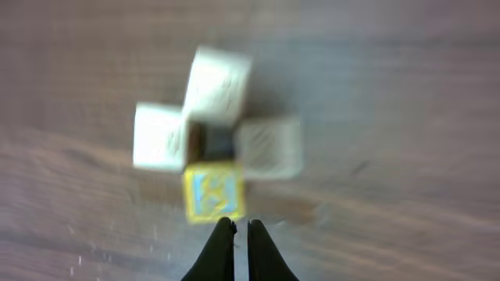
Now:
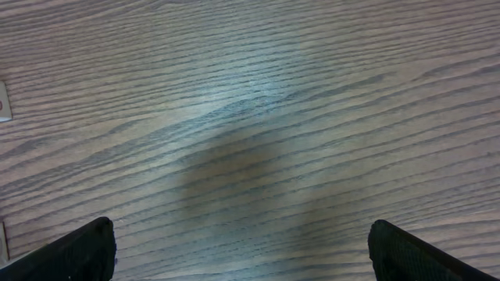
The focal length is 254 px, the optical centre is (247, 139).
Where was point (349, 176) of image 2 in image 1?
out of view
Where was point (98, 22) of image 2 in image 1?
out of view
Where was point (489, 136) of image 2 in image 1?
out of view
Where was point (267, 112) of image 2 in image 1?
out of view
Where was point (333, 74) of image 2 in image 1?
out of view
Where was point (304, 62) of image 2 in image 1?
out of view
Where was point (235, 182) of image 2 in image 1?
out of view
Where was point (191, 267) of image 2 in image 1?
[440, 207]
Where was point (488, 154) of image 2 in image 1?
out of view
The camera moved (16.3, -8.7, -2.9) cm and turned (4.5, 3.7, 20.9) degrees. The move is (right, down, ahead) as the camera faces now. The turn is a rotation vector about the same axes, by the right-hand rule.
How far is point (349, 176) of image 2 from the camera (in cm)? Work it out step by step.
In image 1: out of view, so can't triangulate
Depth by eye ≈ 19.2 cm
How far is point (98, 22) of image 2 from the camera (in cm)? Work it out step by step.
In image 1: out of view, so can't triangulate
Depth by eye ≈ 19.0 cm
